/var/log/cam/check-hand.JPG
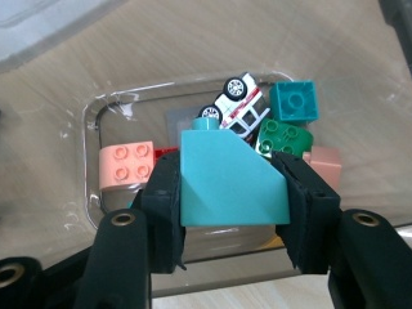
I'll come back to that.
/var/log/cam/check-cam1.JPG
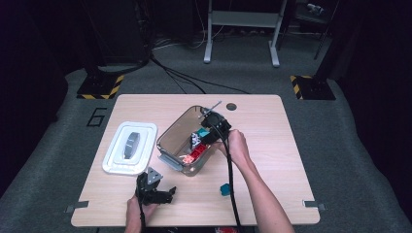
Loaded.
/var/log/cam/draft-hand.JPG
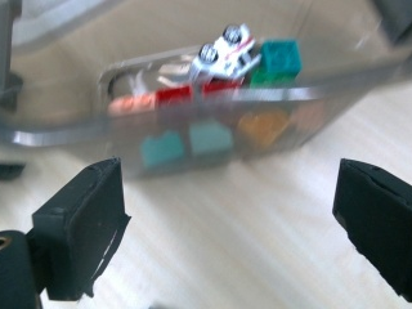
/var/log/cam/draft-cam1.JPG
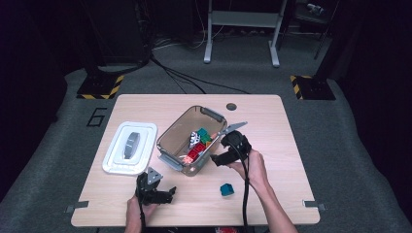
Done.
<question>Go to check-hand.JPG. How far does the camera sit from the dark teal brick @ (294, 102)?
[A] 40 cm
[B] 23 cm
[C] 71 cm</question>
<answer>B</answer>
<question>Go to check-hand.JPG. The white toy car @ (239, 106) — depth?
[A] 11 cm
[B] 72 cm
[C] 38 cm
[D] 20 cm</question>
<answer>D</answer>
